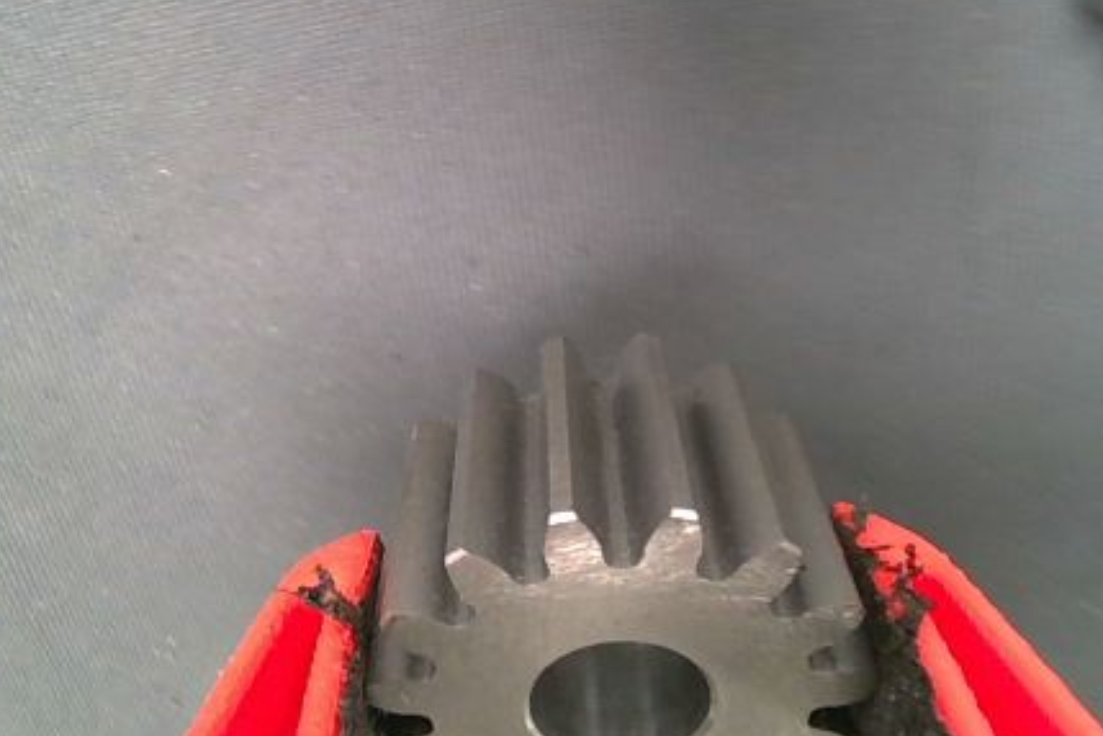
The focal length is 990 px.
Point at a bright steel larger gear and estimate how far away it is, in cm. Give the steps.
Location: (620, 611)
Edge pixels: (381, 602), (854, 587)
Apparent span = √((854 - 381)² + (602 - 587)²) = 473 px
Actual span ≈ 3.7 cm
Distance from the camera = focal length · actual span / apparent span = 990 · 3.7 / 473 = 7.7 cm
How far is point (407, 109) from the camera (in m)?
0.124
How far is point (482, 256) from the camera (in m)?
0.133
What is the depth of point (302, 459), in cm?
14.9
